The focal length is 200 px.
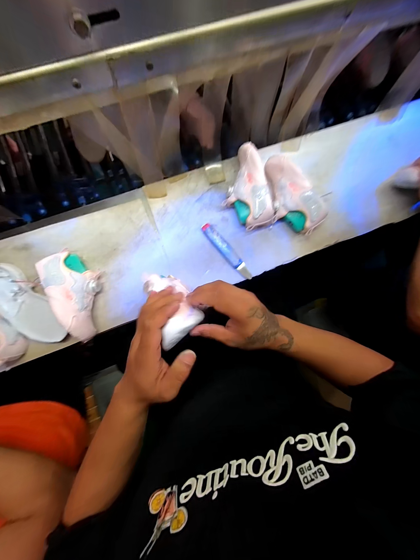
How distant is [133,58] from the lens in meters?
0.25

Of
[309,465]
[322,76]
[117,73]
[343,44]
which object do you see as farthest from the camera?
[322,76]

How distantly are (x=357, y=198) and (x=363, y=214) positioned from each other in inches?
1.73

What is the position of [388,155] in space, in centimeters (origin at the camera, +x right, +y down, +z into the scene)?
(43.3, -30.1, 47.8)

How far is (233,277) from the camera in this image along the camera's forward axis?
1.509 ft

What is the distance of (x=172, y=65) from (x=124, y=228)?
0.30 meters

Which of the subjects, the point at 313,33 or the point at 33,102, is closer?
the point at 33,102

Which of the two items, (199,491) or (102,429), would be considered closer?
(199,491)

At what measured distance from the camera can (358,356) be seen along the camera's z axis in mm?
320

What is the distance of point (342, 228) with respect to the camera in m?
0.49

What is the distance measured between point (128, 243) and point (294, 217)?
387 millimetres

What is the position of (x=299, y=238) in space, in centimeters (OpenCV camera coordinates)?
(21.7, -10.1, 48.0)

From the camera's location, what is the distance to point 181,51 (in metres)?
0.27

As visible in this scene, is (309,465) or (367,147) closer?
(309,465)

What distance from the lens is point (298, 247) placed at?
48.2 centimetres

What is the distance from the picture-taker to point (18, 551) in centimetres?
29.1

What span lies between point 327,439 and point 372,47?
90.4cm

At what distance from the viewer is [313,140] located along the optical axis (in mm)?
511

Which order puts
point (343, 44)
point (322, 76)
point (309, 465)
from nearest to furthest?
point (309, 465), point (343, 44), point (322, 76)

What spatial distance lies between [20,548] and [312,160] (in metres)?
0.91

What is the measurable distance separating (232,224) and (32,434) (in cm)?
69.8

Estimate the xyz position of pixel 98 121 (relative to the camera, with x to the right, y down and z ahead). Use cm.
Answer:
(-17.5, -24.9, 31.0)

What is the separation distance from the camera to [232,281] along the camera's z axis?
0.46 m
